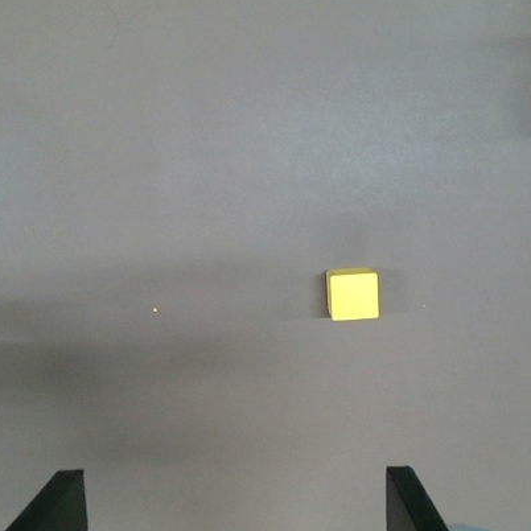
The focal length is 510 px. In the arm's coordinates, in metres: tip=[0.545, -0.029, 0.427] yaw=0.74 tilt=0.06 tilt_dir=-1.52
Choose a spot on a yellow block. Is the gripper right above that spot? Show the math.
Yellow block: pixel (350, 288)
Where the gripper would land: (271, 281)
Error right in the picture: about 0.084 m
Error up in the picture: about -0.001 m
Picture right, in the arm's axes = (cos(yaw), sin(yaw)) = (cos(0.74), sin(0.74)) = (0.738, 0.674)
Picture up, in the arm's axes = (-sin(yaw), cos(yaw)) = (-0.674, 0.738)
Move = error right * picture right + error up * picture up = 0.084 * (0.738, 0.674) + (-0.001) * (-0.674, 0.738) = (0.063, 0.056) m
Target = tip + move = (0.545, -0.029) + (0.063, 0.056) = (0.608, 0.027) m
Distance to move = sqrt(0.063^2 + 0.056^2) = 0.084 m
Lined up (within 0.02 m)? 0.084 >= 0.02, so no
